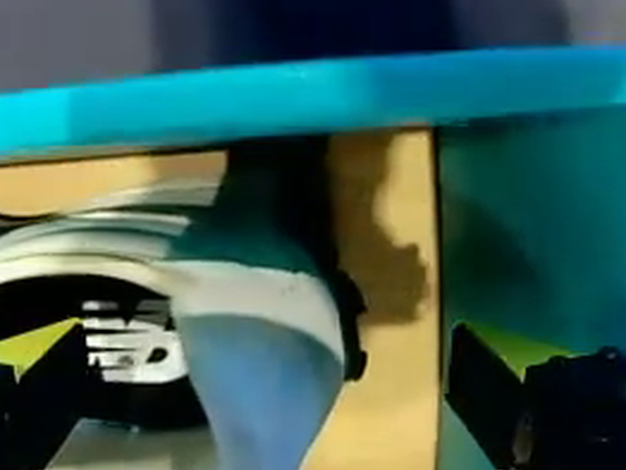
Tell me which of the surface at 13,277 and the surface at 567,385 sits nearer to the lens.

surface at 567,385

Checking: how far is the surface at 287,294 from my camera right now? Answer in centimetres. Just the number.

10.8

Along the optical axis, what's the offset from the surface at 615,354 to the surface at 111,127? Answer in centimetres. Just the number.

-2.4

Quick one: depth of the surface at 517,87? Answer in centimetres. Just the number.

6.6

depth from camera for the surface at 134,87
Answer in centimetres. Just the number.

6.2

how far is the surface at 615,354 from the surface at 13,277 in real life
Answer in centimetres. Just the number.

13.6

